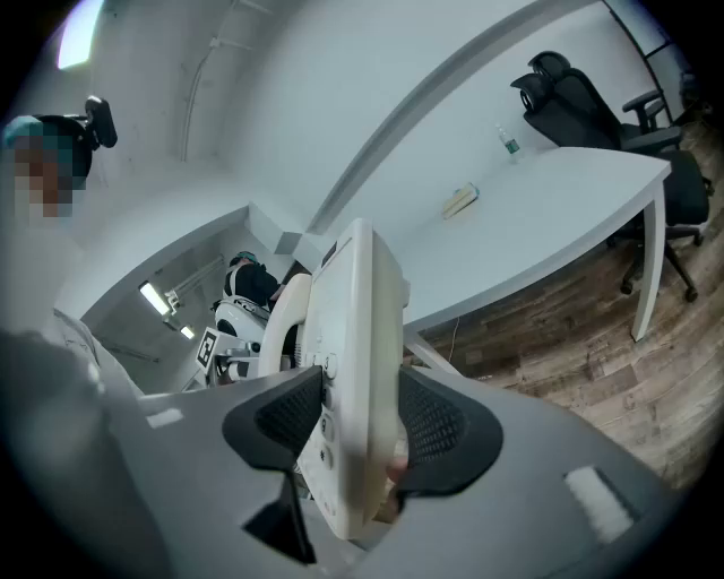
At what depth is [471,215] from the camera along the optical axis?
2.292 ft

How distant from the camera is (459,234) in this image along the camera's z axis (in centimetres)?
67.0

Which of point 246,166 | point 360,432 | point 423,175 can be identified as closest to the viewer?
point 360,432

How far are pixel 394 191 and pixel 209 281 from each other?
455.9cm

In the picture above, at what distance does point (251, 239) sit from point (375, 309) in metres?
2.892

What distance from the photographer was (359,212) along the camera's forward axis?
1.545 m

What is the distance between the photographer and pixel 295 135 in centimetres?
115.3

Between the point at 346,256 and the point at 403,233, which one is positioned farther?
the point at 403,233

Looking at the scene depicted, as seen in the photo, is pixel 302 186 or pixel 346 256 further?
pixel 302 186

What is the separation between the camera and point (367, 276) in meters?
0.101

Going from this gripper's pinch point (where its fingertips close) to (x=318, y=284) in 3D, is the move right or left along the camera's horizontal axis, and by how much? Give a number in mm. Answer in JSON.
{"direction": "left", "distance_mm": 29}

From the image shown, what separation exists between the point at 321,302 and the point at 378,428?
0.290 feet

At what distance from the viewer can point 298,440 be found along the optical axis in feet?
0.217

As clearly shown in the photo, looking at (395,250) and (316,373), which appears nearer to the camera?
(316,373)

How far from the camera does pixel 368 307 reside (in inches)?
3.79

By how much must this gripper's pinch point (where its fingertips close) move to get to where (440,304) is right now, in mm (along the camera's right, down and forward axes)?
(228, -1, 354)

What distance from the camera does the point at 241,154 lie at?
1.408 metres

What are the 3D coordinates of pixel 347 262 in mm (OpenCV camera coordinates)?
(-9, -15, 106)

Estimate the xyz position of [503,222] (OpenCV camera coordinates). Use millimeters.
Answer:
(476, -218, 462)

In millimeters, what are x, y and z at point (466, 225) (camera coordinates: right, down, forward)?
(463, -273, 673)

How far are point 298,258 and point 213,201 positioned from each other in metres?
1.131

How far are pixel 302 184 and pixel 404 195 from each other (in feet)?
3.119

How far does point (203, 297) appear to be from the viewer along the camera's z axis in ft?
11.833

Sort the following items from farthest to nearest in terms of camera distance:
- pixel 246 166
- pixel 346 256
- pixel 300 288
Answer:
pixel 246 166 → pixel 300 288 → pixel 346 256

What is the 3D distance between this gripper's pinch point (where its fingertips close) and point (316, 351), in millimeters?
28

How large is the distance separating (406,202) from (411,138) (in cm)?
51.0

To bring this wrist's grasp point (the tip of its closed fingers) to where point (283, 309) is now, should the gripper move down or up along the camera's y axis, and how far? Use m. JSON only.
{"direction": "up", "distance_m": 0.033}
